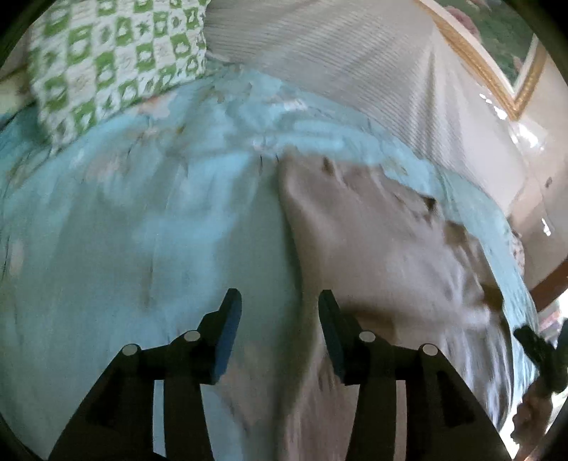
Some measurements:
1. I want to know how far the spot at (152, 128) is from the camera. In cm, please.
around 22.0 cm
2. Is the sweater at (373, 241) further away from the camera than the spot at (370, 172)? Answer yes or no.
no
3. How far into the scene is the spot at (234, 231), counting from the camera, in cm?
around 17.9 cm
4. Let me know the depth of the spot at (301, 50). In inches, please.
around 12.8 in
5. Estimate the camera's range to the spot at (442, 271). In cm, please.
around 25.5 cm
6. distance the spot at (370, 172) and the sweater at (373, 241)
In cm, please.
around 15.1 cm
